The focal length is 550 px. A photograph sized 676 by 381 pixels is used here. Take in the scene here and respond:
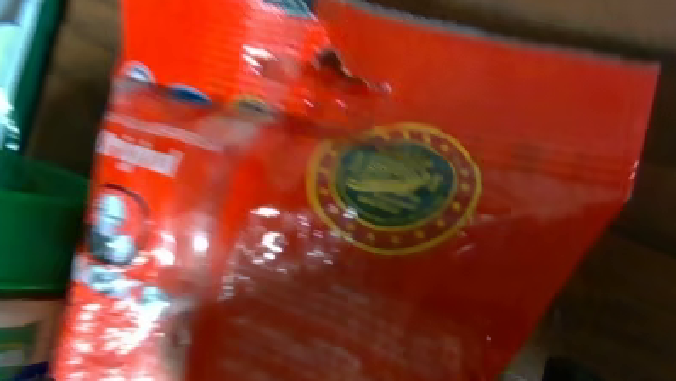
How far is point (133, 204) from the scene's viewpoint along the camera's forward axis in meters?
0.111

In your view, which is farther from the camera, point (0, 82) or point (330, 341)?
point (0, 82)

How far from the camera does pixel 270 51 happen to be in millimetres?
115

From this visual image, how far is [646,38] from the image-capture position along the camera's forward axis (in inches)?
4.46

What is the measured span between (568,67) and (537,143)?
16mm

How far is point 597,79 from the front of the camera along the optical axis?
0.330ft

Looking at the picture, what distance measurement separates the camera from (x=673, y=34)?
0.367ft

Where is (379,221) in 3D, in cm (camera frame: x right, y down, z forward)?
(0.7, 0.5, 9.5)

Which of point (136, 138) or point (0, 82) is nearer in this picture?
point (136, 138)

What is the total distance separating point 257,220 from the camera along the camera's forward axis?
0.100m

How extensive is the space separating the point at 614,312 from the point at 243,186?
0.076 m

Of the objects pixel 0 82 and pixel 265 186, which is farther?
pixel 0 82

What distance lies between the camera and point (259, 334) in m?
0.099

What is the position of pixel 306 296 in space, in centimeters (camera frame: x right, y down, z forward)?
(-0.6, 1.9, 9.7)

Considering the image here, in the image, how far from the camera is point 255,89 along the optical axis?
11.6cm

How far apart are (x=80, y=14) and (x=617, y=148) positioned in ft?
0.512

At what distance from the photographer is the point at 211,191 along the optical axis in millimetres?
104

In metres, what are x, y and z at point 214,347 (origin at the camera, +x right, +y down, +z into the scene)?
(-0.024, 0.030, 0.102)

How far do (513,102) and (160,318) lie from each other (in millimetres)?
78

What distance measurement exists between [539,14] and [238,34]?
0.063m
